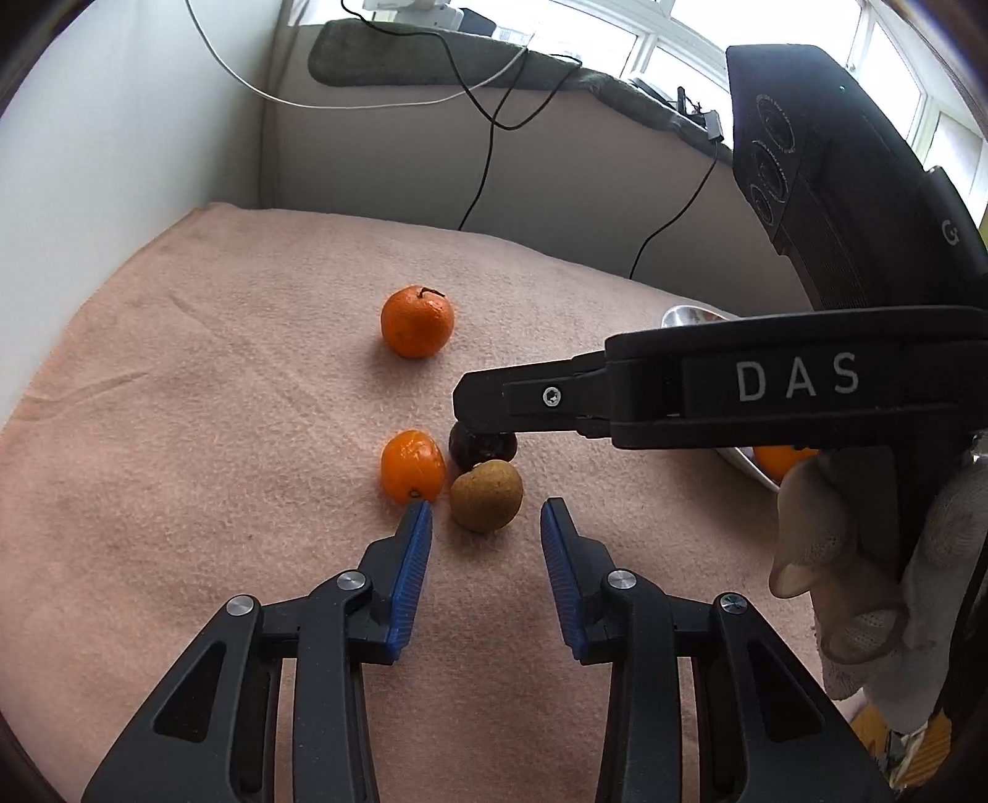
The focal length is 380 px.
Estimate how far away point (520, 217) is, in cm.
40.9
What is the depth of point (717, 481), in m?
0.188
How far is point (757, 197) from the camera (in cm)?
10.3
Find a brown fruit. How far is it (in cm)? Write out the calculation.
Location: (485, 497)
Edge pixels: (454, 517), (520, 478)
Size in the image = √((520 − 454)² + (517 − 478)²) = 77 px
Real size ≈ 2.7 cm
Depth = focal length × real size / size in the image = 380 × 2.7 / 77 = 13.3 cm
